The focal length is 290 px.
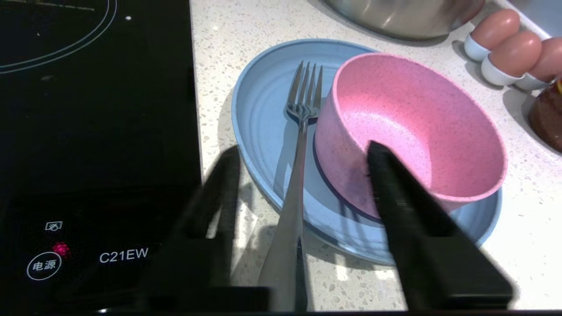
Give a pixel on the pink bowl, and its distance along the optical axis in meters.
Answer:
[417, 127], 0.243 meters

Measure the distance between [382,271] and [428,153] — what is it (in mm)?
114

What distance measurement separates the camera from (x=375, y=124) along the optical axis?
24.5 cm

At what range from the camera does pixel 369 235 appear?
17.9 cm

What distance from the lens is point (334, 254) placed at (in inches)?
7.02

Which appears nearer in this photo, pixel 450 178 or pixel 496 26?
pixel 450 178

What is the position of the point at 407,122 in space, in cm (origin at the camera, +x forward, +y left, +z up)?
(24.6, -11.1, 3.4)

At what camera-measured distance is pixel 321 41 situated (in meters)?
0.250

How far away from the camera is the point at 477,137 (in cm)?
20.2

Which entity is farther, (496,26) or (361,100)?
(496,26)

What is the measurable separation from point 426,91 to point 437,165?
0.060 meters

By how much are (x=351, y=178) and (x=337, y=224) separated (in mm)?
32

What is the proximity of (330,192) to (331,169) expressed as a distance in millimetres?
19

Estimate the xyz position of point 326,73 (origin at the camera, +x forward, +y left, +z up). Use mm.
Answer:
(257, -43, 79)

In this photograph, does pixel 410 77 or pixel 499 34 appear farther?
pixel 499 34

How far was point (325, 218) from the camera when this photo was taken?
0.586ft

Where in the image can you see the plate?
(263, 127)

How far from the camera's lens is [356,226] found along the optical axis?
7.14 inches

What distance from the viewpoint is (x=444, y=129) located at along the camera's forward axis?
0.224 meters
